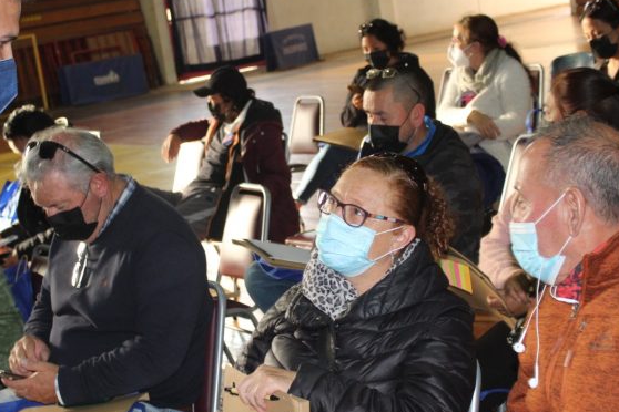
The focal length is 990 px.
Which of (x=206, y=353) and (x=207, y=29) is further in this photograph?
(x=207, y=29)

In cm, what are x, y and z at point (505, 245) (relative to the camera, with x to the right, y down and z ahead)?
(70, 14, 354)

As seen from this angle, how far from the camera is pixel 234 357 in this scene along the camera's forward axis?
4.97 metres

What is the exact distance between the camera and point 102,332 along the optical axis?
9.80ft

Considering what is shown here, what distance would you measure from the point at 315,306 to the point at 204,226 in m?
3.39

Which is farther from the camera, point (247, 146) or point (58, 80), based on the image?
point (58, 80)

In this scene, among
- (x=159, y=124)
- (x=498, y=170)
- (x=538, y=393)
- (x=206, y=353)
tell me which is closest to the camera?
(x=538, y=393)

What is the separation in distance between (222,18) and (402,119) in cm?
1795

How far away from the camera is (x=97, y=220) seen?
3.08 metres

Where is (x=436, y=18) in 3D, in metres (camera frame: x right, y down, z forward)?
(3.07, -4.54, 23.92)

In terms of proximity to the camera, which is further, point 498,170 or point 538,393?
point 498,170

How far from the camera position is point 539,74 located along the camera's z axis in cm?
707

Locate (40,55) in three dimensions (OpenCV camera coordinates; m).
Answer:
(-5.39, -3.01, 19.68)

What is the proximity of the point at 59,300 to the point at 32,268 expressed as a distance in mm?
1512

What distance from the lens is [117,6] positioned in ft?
67.3

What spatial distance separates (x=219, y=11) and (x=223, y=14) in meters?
0.13

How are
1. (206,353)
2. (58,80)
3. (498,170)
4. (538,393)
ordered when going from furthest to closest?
(58,80)
(498,170)
(206,353)
(538,393)

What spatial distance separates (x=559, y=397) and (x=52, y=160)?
181cm

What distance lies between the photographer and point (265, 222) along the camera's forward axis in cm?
425

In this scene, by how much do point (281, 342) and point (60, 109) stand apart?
17826 millimetres

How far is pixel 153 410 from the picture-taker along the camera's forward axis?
9.55 ft

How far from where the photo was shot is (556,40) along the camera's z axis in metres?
16.9

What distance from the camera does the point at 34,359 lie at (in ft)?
9.83
